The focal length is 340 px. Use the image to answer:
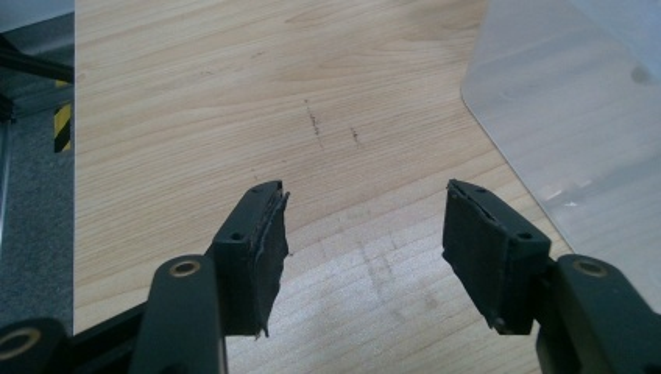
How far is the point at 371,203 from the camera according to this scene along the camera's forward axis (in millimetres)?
182

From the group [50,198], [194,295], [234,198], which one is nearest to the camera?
[194,295]

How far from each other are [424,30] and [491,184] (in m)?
0.126

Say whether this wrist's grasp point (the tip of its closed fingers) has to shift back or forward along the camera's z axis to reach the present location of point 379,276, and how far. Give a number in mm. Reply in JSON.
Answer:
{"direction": "forward", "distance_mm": 51}

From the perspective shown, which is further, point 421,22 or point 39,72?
point 39,72

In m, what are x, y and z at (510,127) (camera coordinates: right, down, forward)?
(0.094, -0.031, 0.177)

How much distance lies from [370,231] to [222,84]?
0.474 ft

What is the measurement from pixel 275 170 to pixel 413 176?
0.079m

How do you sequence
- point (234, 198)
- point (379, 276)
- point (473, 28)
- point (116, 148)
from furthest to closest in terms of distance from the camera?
point (473, 28), point (116, 148), point (234, 198), point (379, 276)

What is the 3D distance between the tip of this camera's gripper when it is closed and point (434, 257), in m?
0.072

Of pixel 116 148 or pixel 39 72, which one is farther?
pixel 39 72

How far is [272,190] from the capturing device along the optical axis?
96 mm

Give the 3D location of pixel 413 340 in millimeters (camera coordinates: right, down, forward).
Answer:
(37, 69, 150)

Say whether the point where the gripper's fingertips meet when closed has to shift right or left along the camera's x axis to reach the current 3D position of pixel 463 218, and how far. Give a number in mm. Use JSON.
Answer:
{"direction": "right", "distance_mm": 26}

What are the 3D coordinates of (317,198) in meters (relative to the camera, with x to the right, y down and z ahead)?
(-0.008, 0.007, 0.186)

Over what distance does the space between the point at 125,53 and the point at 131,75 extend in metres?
0.026

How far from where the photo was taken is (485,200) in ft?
0.289

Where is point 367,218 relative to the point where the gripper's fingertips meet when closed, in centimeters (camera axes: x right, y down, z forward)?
(0.9, 1.0, 6.5)

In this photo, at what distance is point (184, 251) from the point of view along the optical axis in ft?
0.587

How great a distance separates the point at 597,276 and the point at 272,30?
0.251 m

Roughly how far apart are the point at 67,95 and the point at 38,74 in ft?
0.318

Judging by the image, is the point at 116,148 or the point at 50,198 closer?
the point at 116,148

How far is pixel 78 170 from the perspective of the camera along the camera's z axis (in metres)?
0.209

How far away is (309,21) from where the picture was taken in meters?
0.255

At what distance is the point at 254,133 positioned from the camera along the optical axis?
0.211 m

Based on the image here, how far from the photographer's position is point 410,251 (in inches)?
6.64

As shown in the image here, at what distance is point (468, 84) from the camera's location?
0.652 feet
